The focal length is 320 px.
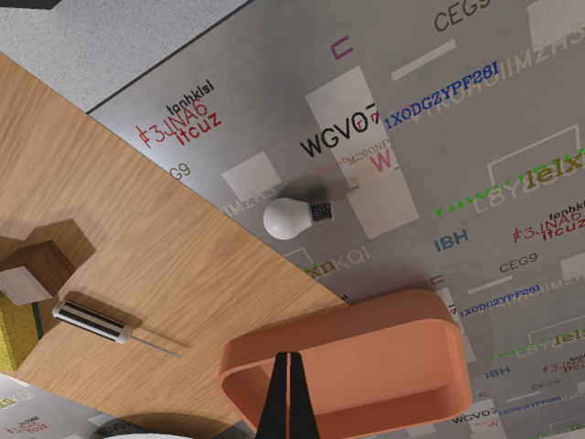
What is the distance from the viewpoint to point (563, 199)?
24.8 centimetres

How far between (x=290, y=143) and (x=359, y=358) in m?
0.248

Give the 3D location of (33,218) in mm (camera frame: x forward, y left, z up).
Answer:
(250, 203, 1)

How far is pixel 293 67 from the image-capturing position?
0.646 feet

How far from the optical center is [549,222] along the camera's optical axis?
0.259m

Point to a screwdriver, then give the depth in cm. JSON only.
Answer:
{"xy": [99, 324], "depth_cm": 29.5}

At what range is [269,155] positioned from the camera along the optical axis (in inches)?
8.92

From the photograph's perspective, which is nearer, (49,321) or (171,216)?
(171,216)

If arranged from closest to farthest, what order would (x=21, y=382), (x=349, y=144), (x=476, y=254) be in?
(x=349, y=144), (x=476, y=254), (x=21, y=382)

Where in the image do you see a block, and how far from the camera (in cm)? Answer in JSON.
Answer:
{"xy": [35, 273], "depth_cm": 24.0}

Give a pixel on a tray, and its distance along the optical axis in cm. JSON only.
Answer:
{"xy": [358, 370], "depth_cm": 35.5}

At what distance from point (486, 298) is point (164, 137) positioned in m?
0.315

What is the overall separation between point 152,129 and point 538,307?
37.8 centimetres

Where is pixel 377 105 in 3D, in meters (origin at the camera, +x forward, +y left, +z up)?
(0.209, -0.056, 0.075)

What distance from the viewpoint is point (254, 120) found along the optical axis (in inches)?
8.40

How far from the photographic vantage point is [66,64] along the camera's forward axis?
1.008 metres

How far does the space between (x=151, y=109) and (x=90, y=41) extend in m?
1.044

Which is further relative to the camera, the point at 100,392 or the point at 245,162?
the point at 100,392

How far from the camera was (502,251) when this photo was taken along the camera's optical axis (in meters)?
0.274

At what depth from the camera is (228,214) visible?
0.824 feet

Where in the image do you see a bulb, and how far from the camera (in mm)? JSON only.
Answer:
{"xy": [294, 217], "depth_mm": 223}
